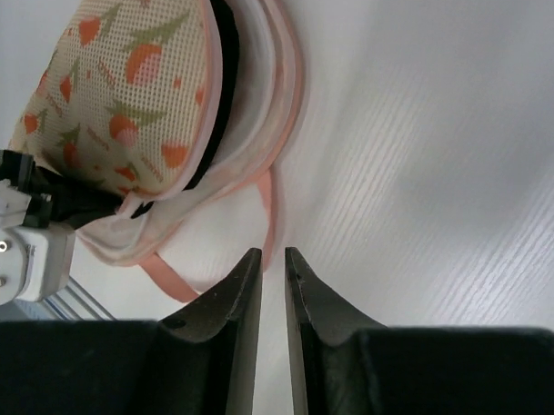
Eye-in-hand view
how much behind the bag near x=126, y=77 is pixel x=281, y=312
Give it in metres. Leave out the unit.
0.060

What's the length of the vector from the bag near x=126, y=77 to the bra near x=226, y=50 in metres? Leave out the unit.
0.067

How far apart are pixel x=176, y=31 and pixel x=487, y=288 in real space, point to point in metres? Leave out the unit.
0.235

Is pixel x=100, y=145 in front of pixel x=176, y=31, as seen from the camera? Answer yes or no.
no

